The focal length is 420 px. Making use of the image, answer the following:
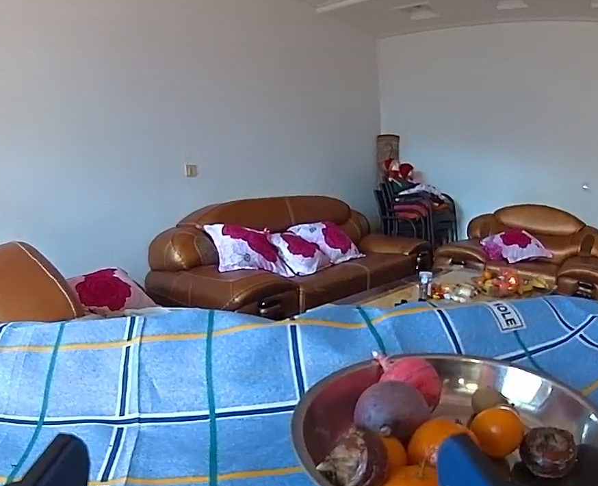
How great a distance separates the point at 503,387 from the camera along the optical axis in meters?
0.319

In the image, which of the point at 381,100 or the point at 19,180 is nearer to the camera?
the point at 19,180

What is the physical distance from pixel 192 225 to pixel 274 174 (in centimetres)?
102.3

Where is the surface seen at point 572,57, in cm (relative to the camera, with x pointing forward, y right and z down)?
(323.2, 271.5, -197.1)

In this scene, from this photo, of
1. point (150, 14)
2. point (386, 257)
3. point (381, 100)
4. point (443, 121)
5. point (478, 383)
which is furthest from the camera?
point (381, 100)

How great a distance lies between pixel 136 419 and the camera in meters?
0.308

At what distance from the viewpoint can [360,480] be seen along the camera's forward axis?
0.190 meters

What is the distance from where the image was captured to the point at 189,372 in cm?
34.3

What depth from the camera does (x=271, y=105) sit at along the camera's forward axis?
346.6 cm

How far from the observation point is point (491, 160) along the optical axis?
12.810 feet

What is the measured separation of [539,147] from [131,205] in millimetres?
3663

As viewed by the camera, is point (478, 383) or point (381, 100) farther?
point (381, 100)

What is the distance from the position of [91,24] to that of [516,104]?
12.385ft

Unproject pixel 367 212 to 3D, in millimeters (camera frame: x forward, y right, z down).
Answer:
(4418, 721, -333)

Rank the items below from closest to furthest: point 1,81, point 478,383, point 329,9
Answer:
point 478,383, point 1,81, point 329,9

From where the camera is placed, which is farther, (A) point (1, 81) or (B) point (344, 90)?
(B) point (344, 90)

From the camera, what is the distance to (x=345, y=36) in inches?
164.68

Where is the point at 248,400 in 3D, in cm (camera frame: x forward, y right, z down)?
(33.4, -4.2, 13.2)

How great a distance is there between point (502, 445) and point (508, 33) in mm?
4640

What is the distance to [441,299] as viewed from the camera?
1.798 meters

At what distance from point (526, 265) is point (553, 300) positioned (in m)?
2.817

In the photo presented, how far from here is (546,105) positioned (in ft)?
11.444

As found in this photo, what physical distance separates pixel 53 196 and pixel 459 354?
248.0 cm
